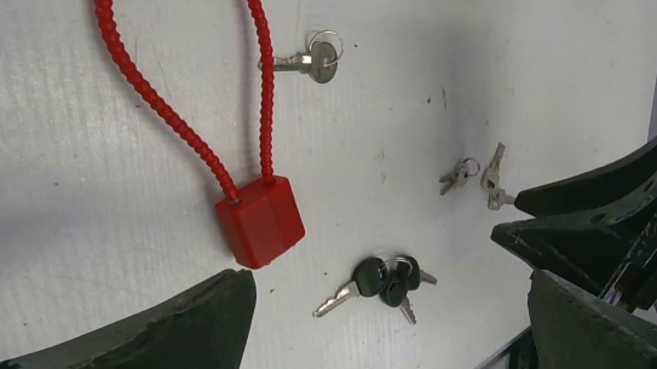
Query: After turning the printed photo 180 degrees, which side of the red lock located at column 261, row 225 is the key located at column 369, row 276 on, right or left?
Result: Left
Query: From the camera's view, does putting your hand on the right side of the key located at column 369, row 276 and pushing move the key located at column 369, row 276 toward the red lock?
Result: Yes
